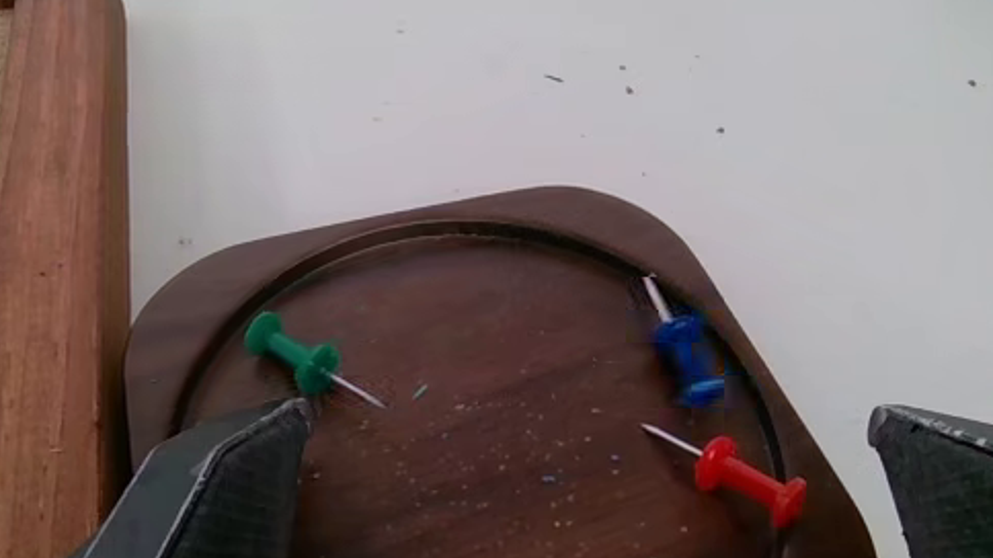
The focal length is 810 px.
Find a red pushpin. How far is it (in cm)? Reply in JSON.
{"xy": [719, 466], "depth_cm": 11.4}
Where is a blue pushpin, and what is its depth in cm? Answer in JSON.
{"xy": [678, 335], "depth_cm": 12.8}
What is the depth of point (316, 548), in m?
0.11
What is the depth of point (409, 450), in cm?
11.8
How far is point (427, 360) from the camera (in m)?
0.13
